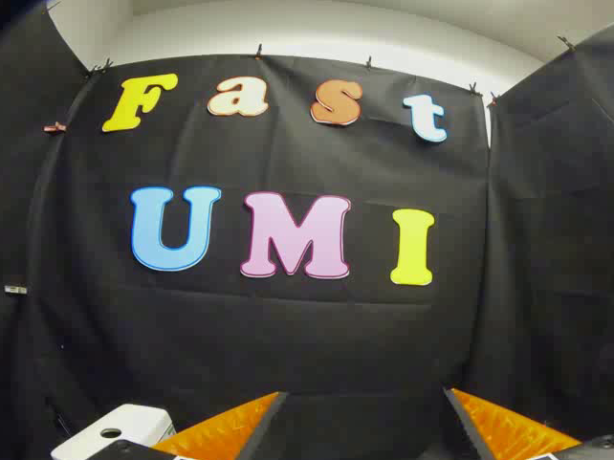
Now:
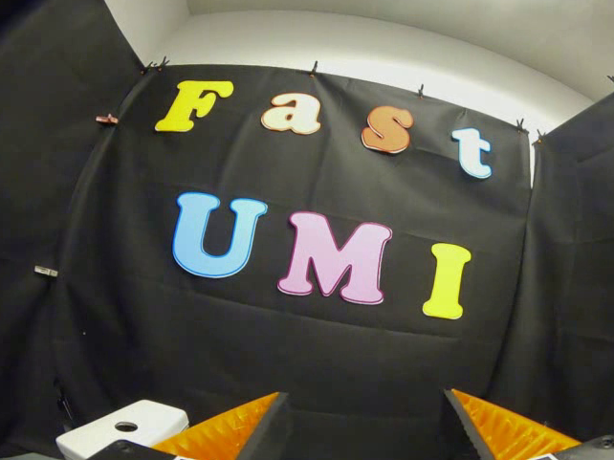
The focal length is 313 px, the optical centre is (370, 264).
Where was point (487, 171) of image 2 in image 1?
[442, 135]
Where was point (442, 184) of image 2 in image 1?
[397, 150]
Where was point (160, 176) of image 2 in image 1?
[112, 176]
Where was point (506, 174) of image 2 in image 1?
[462, 136]
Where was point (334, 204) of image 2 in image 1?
[288, 181]
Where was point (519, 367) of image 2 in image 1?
[498, 329]
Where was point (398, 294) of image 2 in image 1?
[363, 264]
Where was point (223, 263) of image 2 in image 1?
[183, 254]
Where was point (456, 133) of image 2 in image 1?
[408, 100]
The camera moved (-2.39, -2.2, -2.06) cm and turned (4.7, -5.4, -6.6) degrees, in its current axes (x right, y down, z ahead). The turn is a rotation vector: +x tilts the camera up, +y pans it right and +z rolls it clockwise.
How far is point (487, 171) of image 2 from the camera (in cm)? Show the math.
Match in image 1: (442, 135)
Lens distortion: too large to triangulate
Depth by eye ≈ 130.9 cm
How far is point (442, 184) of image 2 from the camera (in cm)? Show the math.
Match in image 1: (397, 150)
Lens distortion: too large to triangulate
Depth by eye ≈ 123.3 cm
